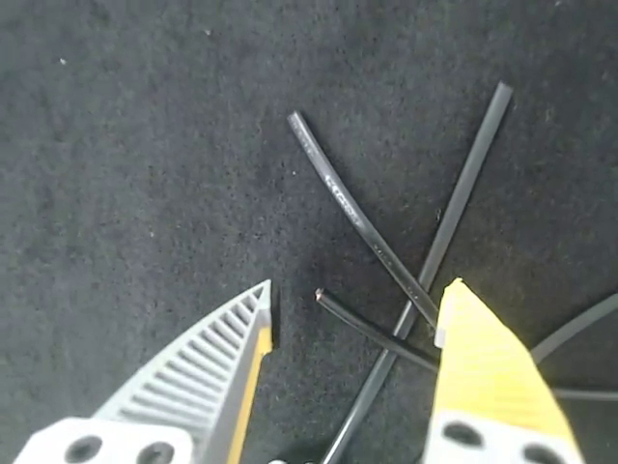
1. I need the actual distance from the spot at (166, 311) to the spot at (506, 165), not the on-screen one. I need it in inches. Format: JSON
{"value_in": 4.5}
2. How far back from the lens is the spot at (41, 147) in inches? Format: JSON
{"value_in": 5.4}
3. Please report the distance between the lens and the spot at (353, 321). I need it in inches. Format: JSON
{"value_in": 5.5}
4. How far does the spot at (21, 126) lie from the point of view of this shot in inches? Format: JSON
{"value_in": 5.3}
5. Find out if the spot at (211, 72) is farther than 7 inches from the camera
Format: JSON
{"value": false}
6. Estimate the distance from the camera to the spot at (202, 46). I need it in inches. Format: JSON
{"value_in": 5.1}
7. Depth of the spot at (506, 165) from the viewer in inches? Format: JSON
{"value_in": 5.1}
